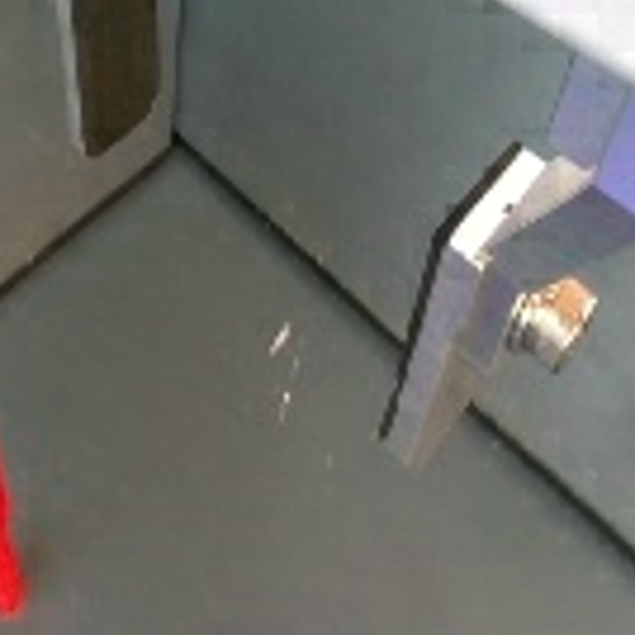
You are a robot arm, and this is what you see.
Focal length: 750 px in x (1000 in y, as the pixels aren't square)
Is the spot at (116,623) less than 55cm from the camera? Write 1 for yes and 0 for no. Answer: 1
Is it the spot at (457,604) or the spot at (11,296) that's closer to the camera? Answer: spot at (457,604)
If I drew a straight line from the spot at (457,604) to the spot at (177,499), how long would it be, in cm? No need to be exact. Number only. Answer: 12
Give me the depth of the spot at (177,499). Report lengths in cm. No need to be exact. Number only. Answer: 33
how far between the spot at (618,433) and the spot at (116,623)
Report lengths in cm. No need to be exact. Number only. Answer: 22
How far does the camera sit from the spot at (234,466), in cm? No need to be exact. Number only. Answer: 34
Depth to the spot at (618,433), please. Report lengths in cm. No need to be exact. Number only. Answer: 34
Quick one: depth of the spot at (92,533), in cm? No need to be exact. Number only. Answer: 31
